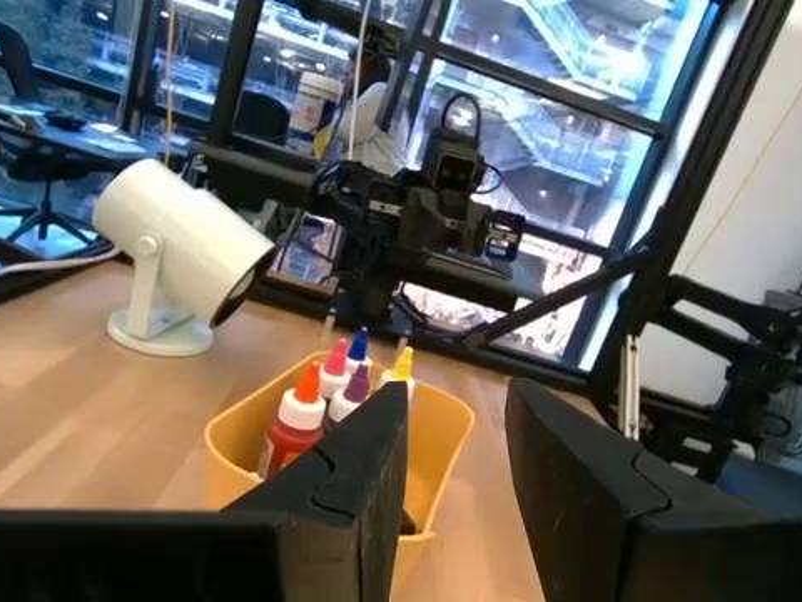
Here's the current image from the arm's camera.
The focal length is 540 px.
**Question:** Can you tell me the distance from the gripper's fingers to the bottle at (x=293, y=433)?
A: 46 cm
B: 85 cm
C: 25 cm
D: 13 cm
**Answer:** C

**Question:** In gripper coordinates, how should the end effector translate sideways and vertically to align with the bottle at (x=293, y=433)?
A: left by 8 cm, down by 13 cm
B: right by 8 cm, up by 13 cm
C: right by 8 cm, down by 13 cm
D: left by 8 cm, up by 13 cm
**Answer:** A

